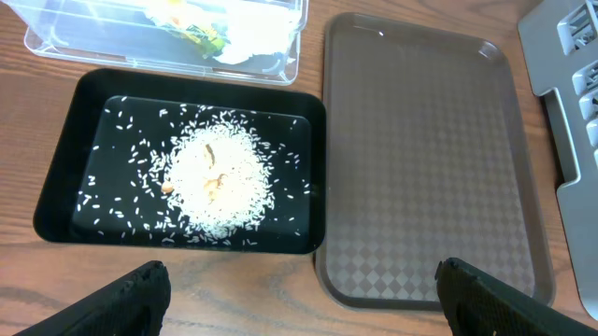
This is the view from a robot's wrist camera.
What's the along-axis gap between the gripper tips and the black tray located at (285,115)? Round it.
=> About 0.31 meters.
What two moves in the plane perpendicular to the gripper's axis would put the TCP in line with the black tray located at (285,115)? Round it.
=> Left: 0.02 meters, down: 0.04 meters.
